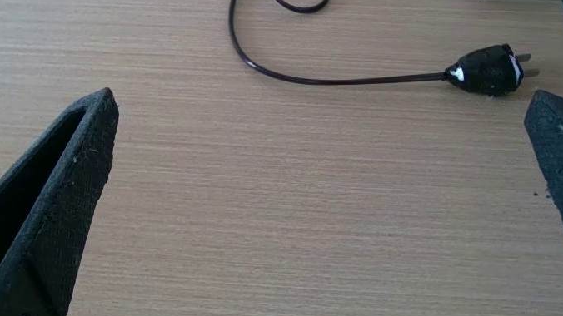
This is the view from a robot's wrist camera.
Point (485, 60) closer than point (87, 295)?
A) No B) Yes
A
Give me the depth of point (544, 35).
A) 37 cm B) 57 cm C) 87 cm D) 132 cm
A
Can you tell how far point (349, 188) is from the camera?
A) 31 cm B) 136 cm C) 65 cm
A
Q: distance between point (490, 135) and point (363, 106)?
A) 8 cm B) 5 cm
A
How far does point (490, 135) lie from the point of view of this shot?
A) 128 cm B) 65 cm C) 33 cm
C
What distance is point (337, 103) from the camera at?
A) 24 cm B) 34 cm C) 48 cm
B
